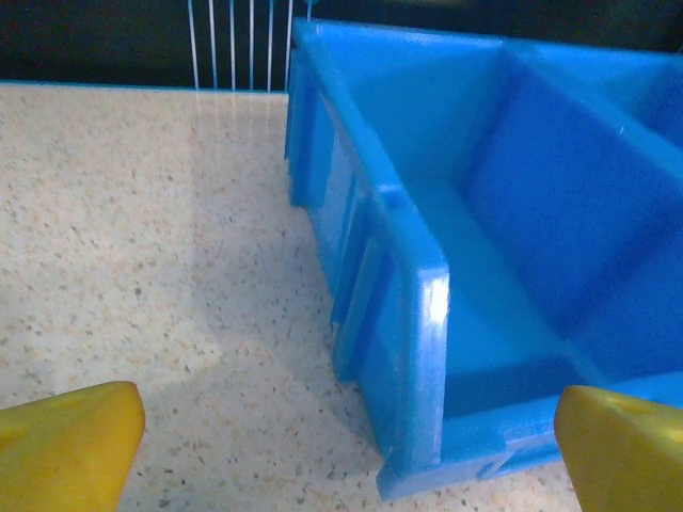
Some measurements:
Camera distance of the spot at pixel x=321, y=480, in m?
0.175 m
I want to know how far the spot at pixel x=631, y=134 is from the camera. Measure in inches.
7.9 in
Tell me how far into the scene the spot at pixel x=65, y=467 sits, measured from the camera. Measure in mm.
70 mm
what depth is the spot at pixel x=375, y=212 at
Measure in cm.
13.7 cm
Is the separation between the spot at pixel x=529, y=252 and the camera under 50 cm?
Yes
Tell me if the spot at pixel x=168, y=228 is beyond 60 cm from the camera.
No
